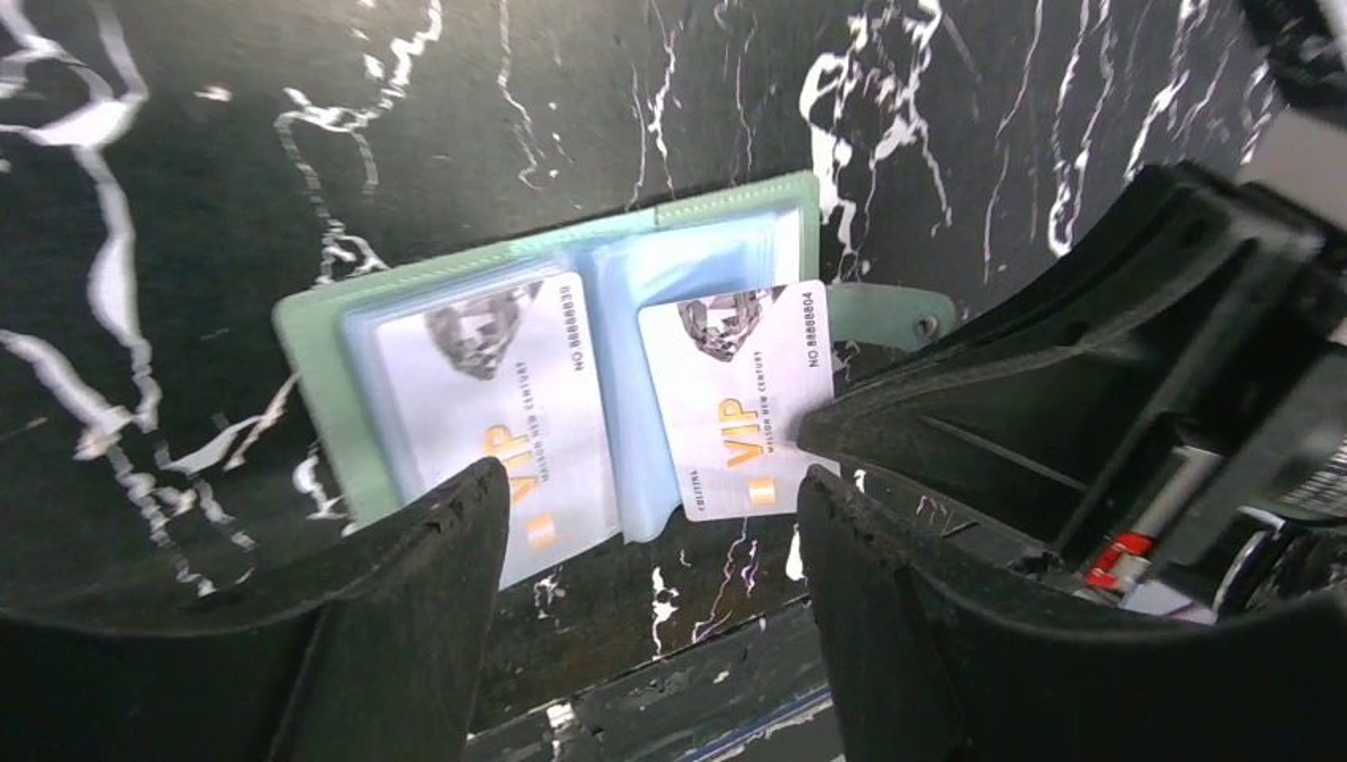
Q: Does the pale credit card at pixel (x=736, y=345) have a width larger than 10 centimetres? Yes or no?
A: No.
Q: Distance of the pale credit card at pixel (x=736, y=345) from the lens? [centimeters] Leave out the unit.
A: 20.4
